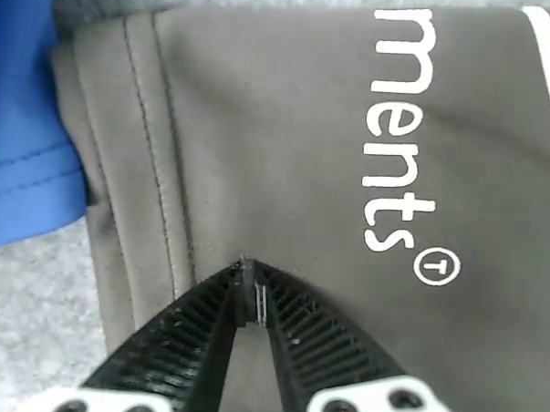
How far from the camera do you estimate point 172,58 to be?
4.20 inches

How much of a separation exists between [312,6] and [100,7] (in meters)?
0.06

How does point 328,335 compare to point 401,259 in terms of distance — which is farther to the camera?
point 401,259

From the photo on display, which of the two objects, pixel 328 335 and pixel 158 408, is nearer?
pixel 158 408

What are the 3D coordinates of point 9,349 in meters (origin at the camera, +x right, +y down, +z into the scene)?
(-0.082, 0.044, 0.128)

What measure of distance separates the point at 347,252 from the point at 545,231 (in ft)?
0.19

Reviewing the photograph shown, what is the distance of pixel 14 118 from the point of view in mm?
92

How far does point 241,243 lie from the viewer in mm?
120

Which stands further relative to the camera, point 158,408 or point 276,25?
point 276,25

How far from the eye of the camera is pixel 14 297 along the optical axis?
0.405 ft

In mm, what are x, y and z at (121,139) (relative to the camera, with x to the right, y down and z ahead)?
(-40, -17, 109)

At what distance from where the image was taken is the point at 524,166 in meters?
0.12

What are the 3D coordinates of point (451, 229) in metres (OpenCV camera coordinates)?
(0.052, 0.007, 0.122)

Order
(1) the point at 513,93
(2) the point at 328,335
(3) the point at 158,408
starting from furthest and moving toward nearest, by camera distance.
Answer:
(1) the point at 513,93 → (2) the point at 328,335 → (3) the point at 158,408

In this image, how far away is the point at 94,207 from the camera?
0.369ft

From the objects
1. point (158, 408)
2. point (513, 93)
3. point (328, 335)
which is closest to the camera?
point (158, 408)

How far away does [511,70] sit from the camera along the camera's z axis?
0.373 feet

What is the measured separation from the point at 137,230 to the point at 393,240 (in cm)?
7.3

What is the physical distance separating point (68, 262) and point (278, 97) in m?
0.08

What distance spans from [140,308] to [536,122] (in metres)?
0.12

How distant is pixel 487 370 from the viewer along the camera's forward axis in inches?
5.12

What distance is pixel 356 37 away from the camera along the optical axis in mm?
112

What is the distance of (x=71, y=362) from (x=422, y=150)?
0.12 metres
